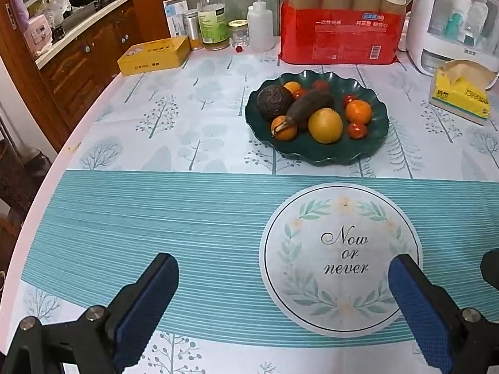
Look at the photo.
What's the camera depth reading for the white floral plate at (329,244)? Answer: 32.0 centimetres.
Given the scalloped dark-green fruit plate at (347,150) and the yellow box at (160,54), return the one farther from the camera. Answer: The yellow box.
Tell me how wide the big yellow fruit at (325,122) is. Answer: 5.1 centimetres.
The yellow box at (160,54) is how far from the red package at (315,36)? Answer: 37.3 centimetres.
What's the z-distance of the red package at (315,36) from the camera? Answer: 51.2 centimetres.
